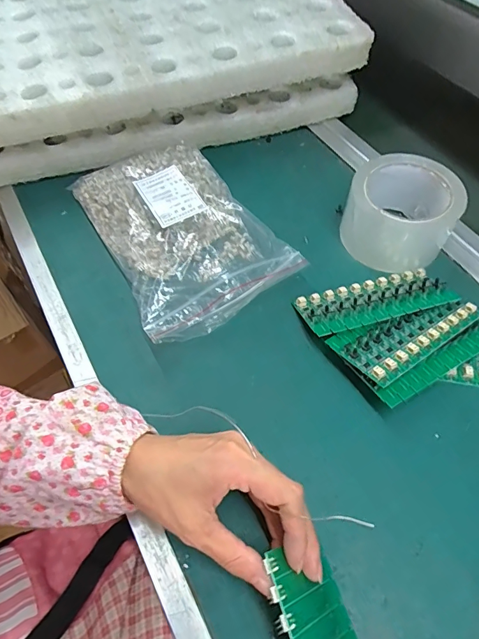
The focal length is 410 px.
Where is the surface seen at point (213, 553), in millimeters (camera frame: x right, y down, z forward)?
(-15, 138, 238)

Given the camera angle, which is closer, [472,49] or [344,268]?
[344,268]

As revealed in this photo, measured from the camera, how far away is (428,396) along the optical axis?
344mm

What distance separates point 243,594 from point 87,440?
14.4 cm

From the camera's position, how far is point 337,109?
0.545 m

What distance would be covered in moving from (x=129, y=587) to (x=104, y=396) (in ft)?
0.725

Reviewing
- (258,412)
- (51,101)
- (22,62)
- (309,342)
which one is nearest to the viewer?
(258,412)

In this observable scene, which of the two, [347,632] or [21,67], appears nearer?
[347,632]

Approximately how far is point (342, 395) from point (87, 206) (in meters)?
0.331

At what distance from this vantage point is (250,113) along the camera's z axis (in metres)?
0.510

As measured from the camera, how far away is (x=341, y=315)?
36.5cm

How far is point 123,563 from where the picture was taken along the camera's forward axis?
1.298 feet

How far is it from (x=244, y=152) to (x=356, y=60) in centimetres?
16.5

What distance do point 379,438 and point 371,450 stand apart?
1.2 cm

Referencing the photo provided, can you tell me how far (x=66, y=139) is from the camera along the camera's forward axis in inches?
18.65

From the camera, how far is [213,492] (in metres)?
0.244

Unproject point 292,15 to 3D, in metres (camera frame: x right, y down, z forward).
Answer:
(0.065, -0.372, 0.509)

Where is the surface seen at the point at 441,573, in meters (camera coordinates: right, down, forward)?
(0.138, 0.175, 0.281)

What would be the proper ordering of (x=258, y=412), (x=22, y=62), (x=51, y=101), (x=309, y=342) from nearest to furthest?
(x=258, y=412)
(x=309, y=342)
(x=51, y=101)
(x=22, y=62)

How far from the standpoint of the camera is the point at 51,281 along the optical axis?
411mm

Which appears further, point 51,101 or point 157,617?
point 51,101

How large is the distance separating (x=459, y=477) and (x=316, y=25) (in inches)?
19.97

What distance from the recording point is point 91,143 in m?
0.486
